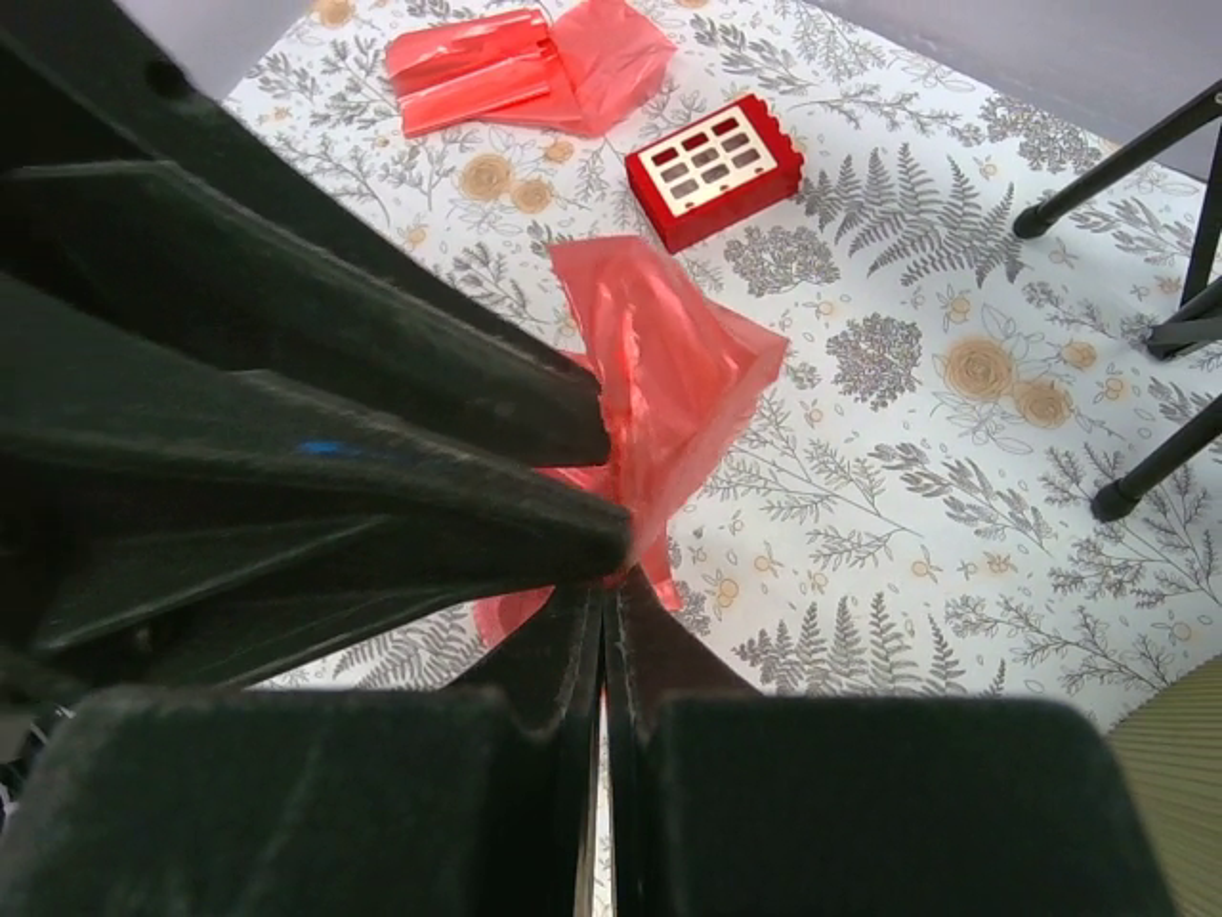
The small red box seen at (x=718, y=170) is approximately 6.9 centimeters in width.
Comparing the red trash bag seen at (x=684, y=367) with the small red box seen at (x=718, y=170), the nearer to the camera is the red trash bag.
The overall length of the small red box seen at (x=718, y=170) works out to 10.1 centimeters.
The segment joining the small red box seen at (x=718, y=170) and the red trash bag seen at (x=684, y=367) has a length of 39.0 centimeters.
